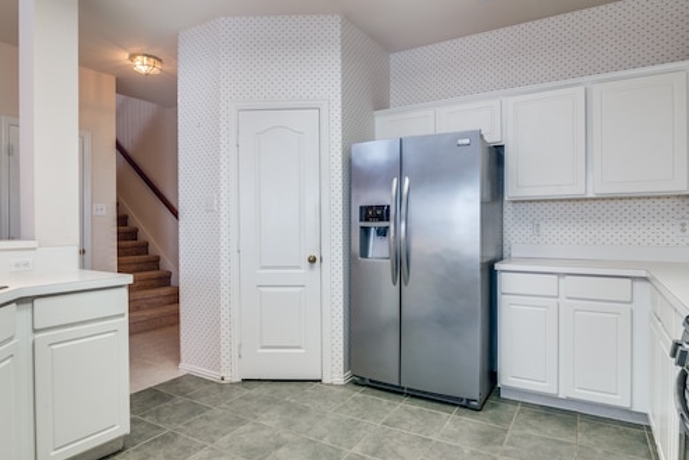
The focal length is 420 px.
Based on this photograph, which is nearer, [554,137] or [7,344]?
[7,344]

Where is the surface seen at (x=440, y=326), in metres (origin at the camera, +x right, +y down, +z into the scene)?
(0.63, 0.63, 2.75)

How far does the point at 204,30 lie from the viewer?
3.21 metres

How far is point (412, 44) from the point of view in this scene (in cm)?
365

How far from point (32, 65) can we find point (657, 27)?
3.95 metres

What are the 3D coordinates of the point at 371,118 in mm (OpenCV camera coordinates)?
(222, -952, 3530)

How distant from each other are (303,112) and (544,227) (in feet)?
6.55

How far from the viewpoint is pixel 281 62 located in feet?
10.2

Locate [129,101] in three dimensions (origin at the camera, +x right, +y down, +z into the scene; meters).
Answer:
(-3.30, -1.98, 6.27)

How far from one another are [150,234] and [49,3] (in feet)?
13.1

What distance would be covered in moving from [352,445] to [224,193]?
1.93 meters

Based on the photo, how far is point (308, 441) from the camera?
2.29 m

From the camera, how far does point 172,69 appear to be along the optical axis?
13.7 ft

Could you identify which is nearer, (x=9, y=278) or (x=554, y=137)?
(x=9, y=278)

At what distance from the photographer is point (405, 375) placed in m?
2.87

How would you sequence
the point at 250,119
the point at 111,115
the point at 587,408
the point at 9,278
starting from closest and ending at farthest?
the point at 9,278
the point at 587,408
the point at 250,119
the point at 111,115

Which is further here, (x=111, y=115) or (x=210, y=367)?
(x=111, y=115)

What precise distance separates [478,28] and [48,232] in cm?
337

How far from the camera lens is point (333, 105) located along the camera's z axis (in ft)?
10.2

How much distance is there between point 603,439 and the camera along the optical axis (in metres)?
2.31

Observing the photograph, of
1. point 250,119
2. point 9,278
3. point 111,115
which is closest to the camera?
point 9,278

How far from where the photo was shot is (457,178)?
8.77 feet

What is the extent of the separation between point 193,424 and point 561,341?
227 cm
